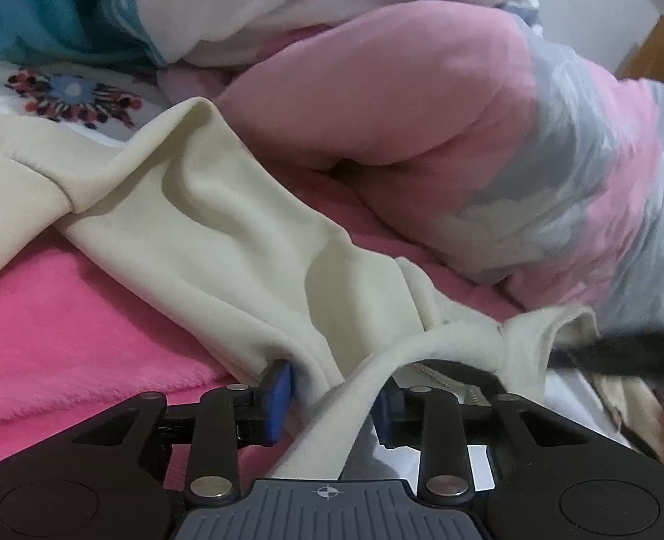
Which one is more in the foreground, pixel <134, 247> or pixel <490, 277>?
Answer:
It looks like pixel <134, 247> is nearer.
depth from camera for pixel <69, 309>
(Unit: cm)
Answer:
Its depth is about 13.6 cm.
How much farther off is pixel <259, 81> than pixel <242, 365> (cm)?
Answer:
Estimated 8.6 cm.
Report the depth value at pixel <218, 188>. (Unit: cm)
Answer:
22.5 cm from the camera.
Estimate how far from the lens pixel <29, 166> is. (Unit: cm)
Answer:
Estimated at 14.8 cm.
